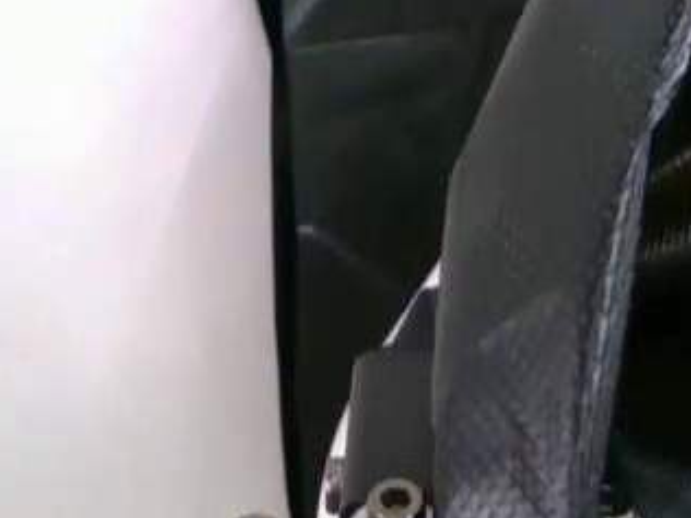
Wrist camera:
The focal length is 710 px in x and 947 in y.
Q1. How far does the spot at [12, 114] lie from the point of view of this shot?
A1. 0.323 m

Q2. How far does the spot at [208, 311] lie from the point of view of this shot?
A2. 0.380 m

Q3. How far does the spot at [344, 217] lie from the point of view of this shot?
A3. 0.333 m

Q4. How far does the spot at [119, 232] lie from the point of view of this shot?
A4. 0.353 m

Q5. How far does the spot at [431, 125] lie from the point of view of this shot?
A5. 0.339 m

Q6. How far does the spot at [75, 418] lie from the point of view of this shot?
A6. 0.376 m

